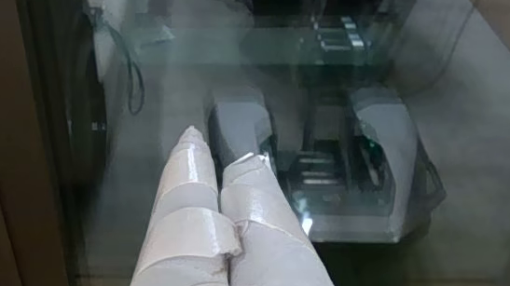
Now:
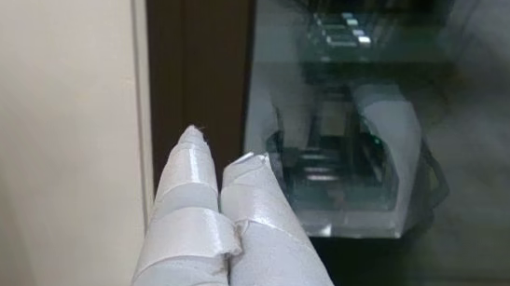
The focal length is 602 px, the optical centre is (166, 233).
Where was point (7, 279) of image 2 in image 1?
out of view
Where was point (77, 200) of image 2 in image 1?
out of view
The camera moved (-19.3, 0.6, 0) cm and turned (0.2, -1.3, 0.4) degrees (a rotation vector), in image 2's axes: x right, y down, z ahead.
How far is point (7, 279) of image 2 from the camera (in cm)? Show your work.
Same point in image 1: out of view, so can't triangulate
Depth by eye ≈ 68.8 cm
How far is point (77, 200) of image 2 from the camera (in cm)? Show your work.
Same point in image 1: out of view, so can't triangulate
Depth by eye ≈ 60.5 cm
